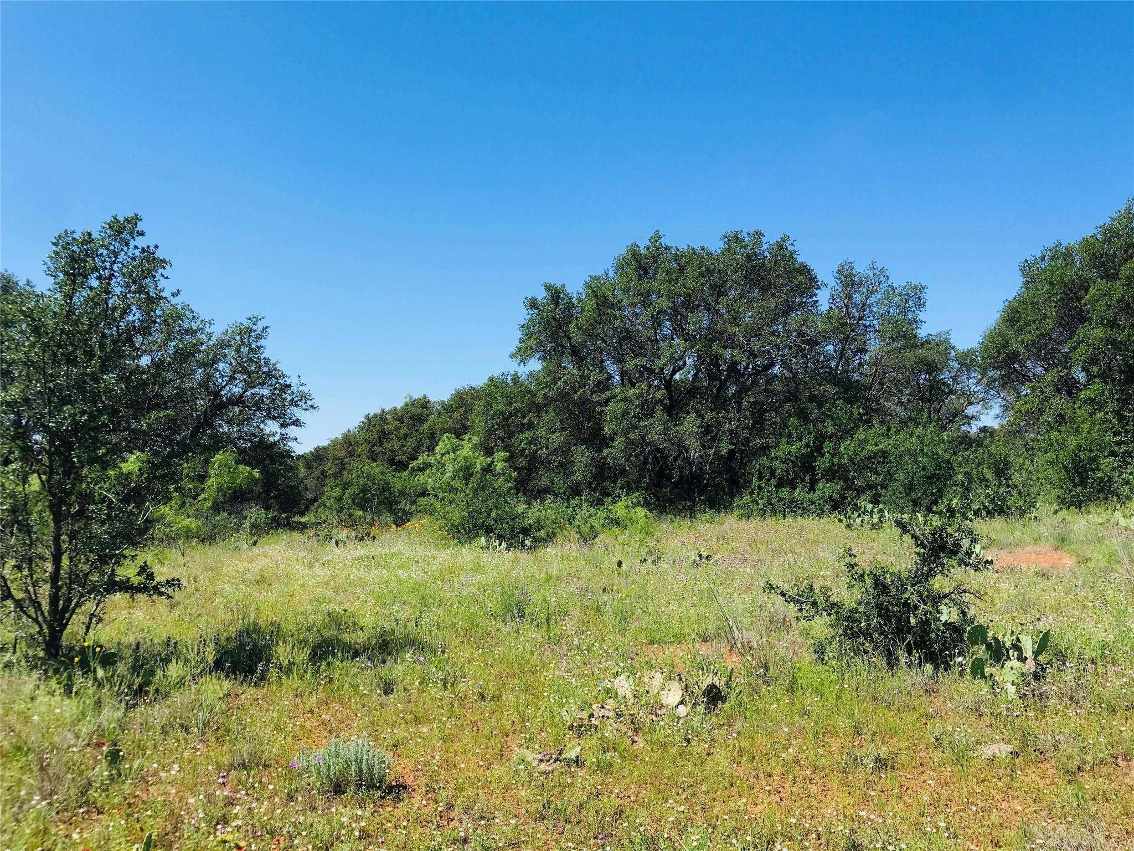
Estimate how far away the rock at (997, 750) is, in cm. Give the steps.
Endpoints: (978, 753), (1014, 748)
Real size ~ 28.8 cm
Size in pixels = sqrt((1014 - 978)**2 + (753 - 748)**2) = 36 px
Focal length ~ 560 px
Depth = focal length * real size / size in pixels = 560 * 28.8 / 36 = 448.0 cm
